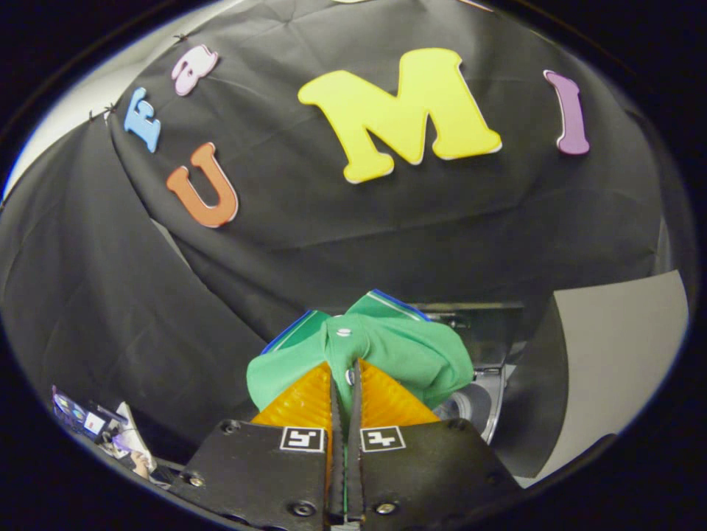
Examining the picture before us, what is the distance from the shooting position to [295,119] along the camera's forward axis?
43.0 cm

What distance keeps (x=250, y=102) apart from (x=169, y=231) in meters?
0.61

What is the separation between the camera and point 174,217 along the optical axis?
2.170 feet

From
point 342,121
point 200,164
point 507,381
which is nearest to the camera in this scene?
point 507,381

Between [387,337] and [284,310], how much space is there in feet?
2.77

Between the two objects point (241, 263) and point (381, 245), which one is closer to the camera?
point (381, 245)

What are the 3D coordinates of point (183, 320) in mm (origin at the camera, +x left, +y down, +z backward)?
(673, 249, -739)

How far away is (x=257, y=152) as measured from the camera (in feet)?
1.66

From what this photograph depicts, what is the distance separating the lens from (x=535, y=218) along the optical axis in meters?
0.47

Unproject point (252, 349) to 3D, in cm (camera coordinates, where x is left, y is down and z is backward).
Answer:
(48.3, 46.6, -100.2)

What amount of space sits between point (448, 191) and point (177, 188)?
833 mm

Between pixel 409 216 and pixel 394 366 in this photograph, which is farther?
pixel 409 216

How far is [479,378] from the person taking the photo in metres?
0.38

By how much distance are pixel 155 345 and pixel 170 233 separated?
0.53 m

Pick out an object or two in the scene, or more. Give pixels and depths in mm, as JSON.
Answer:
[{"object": "green garment", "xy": [401, 347], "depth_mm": 139}]

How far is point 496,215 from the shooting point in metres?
0.50

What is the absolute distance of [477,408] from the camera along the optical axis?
325 mm

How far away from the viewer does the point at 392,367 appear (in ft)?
0.42
